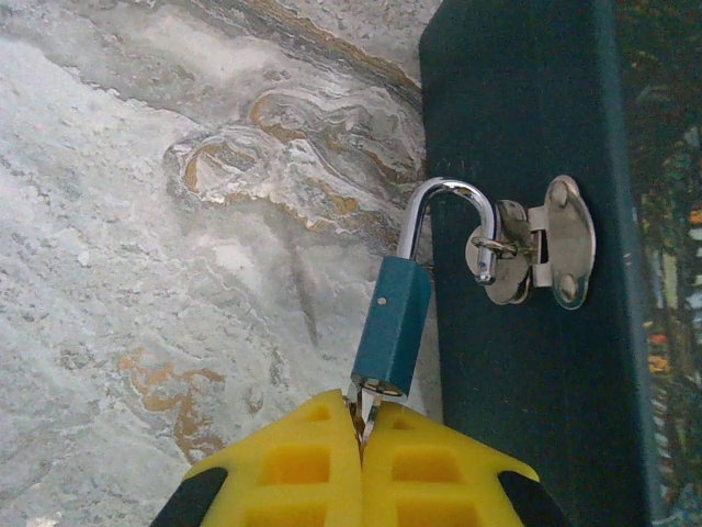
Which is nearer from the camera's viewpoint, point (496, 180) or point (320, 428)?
point (320, 428)

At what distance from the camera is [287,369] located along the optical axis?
0.404ft

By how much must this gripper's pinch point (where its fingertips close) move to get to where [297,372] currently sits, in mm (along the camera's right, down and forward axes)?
(-18, -4, 31)

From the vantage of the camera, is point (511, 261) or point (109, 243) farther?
point (109, 243)

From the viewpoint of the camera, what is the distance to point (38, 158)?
0.11 m

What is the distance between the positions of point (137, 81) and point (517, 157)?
105 mm

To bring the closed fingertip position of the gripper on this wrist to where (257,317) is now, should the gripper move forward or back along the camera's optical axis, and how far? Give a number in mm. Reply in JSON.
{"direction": "forward", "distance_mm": 30}

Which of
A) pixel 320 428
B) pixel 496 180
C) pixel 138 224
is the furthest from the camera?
pixel 138 224

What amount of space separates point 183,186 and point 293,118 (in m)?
0.04

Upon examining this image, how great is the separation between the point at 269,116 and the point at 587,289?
9.9 centimetres

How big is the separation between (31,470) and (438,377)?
111 millimetres

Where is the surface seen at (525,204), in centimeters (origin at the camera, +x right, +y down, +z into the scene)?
(3.4, -1.2, 8.6)

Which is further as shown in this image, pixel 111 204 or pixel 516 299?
pixel 111 204

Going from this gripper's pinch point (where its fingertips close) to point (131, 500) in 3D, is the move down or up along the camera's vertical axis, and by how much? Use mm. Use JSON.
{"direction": "down", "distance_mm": 27}

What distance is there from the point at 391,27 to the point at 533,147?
0.08 metres

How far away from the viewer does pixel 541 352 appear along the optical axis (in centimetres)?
8.4

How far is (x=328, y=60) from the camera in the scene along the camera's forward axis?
135 mm

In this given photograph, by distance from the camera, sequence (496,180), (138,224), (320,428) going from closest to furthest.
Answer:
(320,428)
(496,180)
(138,224)

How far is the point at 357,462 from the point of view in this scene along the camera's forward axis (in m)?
0.07

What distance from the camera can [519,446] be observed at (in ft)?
0.30

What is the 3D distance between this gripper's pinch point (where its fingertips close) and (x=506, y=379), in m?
0.03

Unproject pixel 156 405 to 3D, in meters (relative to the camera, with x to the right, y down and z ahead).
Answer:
(-0.054, 0.038, 0.115)

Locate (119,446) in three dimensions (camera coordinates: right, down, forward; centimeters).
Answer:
(-6.2, 4.8, 11.2)

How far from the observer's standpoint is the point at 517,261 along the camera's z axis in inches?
3.38

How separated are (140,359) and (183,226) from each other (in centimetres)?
3.8

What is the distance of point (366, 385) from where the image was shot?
0.08 meters

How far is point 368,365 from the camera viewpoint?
0.258 feet
